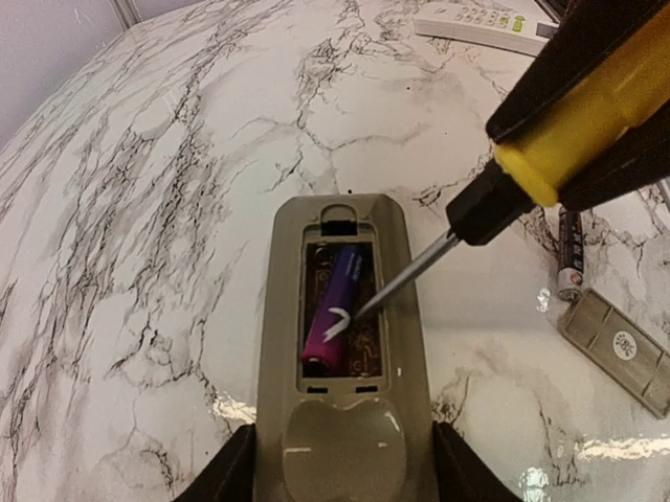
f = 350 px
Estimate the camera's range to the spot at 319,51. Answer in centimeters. 25.0 centimeters
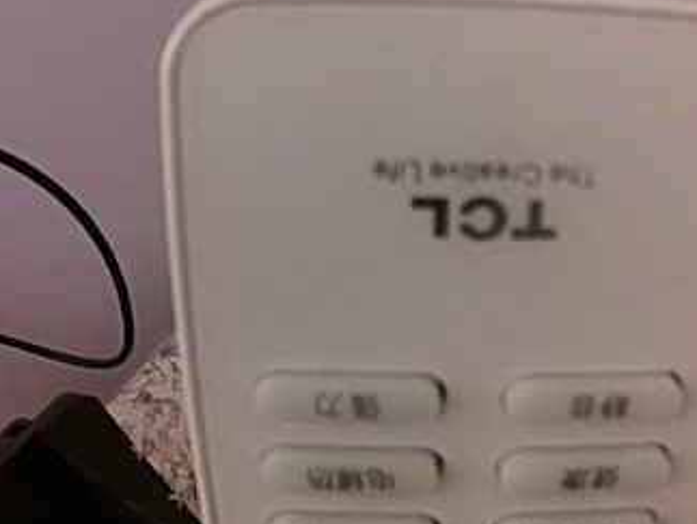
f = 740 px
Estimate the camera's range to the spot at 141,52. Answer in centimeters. 70.6 centimeters
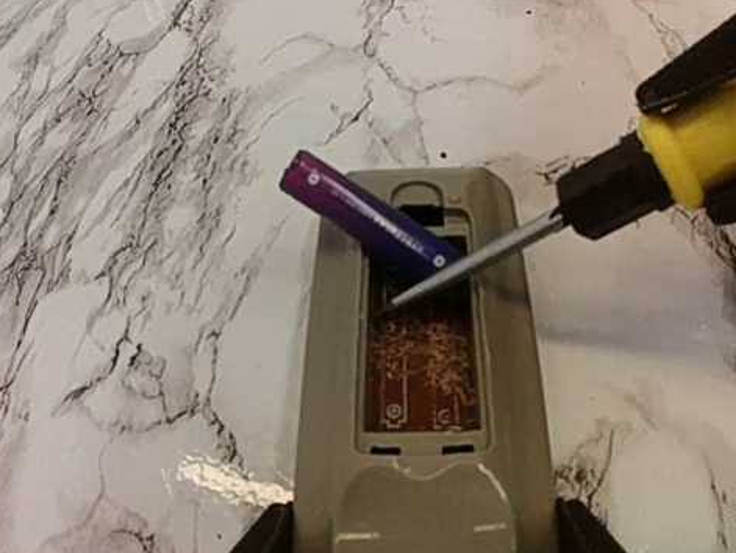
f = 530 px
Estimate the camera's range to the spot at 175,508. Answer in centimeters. 11.2 centimeters
